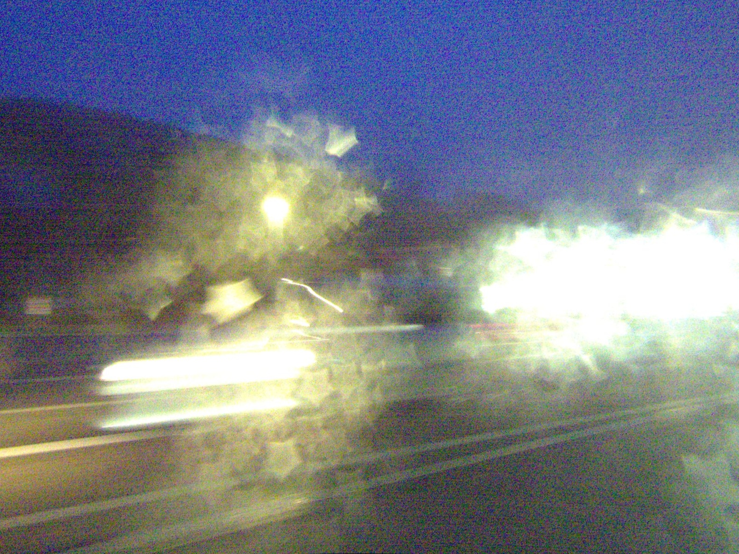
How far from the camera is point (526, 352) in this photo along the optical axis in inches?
216

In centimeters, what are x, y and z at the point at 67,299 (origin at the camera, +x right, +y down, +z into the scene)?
(-5155, 374, 7650)

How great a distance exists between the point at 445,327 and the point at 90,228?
51.3m

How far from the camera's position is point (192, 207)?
36092 mm

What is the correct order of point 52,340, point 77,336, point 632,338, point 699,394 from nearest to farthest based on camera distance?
1. point 699,394
2. point 52,340
3. point 77,336
4. point 632,338

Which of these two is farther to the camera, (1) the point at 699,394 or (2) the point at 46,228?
(2) the point at 46,228

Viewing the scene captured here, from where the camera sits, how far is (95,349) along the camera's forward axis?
8.03 meters

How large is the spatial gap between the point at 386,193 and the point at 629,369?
38.6 m

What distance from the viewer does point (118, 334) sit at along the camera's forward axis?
9820mm

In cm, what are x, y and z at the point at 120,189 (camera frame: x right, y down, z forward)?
(-2424, -824, 4391)

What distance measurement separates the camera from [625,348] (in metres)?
9.60

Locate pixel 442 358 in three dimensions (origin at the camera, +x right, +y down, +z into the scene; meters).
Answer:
(0.80, 0.86, 5.00)

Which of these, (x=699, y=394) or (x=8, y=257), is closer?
(x=699, y=394)

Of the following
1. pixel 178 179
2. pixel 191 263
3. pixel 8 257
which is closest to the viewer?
pixel 178 179

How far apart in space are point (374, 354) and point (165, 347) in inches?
212

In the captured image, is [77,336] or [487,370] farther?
[77,336]

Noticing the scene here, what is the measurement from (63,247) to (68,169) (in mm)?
8005

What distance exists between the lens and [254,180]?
3700cm

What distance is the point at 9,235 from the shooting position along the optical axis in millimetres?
67868

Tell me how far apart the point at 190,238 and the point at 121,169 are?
34.7ft

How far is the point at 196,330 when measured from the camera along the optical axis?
36.4ft

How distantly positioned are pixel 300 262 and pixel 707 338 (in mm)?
42443

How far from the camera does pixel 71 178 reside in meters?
42.5
